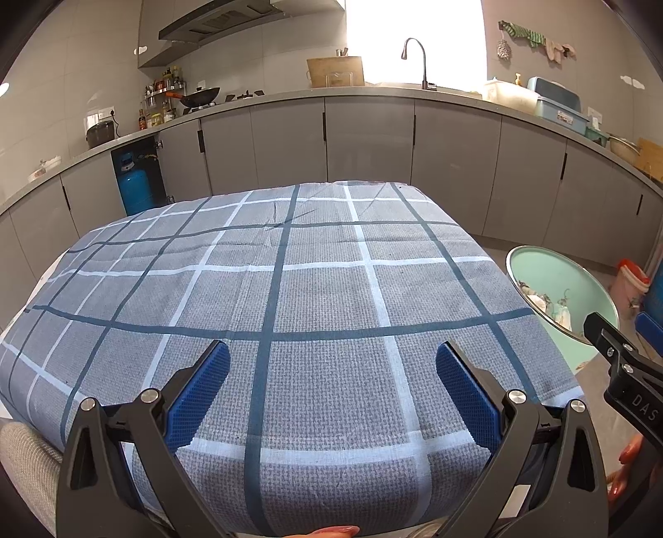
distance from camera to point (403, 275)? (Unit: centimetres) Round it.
28 cm

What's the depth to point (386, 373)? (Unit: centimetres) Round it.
18 cm

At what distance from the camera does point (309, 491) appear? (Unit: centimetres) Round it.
11 cm

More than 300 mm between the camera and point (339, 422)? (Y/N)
N

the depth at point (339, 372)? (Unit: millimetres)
183 mm

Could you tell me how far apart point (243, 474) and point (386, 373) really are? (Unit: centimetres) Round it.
13 cm

